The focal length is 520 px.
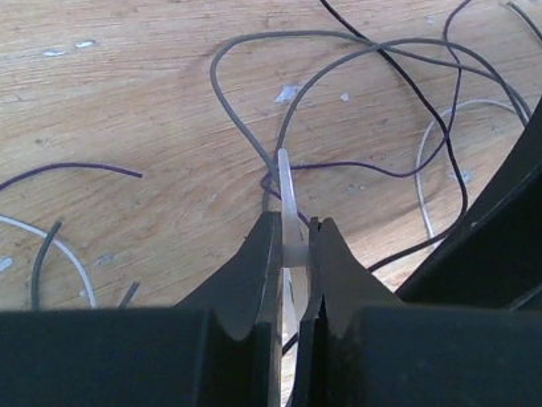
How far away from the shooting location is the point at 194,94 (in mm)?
266

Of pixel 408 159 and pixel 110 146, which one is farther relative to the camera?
pixel 408 159

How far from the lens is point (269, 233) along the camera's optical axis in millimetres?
126

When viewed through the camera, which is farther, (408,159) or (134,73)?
(408,159)

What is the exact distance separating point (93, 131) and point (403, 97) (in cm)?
17.7

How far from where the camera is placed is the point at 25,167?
0.766 ft

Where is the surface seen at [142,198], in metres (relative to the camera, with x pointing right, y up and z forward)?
(-0.060, 0.003, 0.245)

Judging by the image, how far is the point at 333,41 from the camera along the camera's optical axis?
0.302m

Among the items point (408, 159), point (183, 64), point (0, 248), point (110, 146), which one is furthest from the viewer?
point (408, 159)

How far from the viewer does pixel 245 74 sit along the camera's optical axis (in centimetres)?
27.8

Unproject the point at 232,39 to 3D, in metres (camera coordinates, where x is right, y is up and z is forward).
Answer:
(-0.021, 0.090, 0.282)

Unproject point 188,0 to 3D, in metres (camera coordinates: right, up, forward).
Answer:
(-0.045, 0.111, 0.279)

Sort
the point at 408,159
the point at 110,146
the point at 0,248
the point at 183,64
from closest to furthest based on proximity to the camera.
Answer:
the point at 0,248
the point at 110,146
the point at 183,64
the point at 408,159

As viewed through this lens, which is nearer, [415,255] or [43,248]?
[43,248]

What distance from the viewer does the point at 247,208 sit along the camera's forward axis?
0.260 metres

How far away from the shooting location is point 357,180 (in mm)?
282

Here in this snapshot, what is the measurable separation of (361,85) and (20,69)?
0.179 m

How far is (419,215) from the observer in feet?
0.948

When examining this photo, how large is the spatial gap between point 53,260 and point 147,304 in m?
0.044

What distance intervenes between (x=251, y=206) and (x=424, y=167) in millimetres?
109

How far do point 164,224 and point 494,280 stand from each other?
0.149m

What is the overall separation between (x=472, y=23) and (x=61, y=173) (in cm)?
27.7

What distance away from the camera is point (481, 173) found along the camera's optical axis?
0.310 m
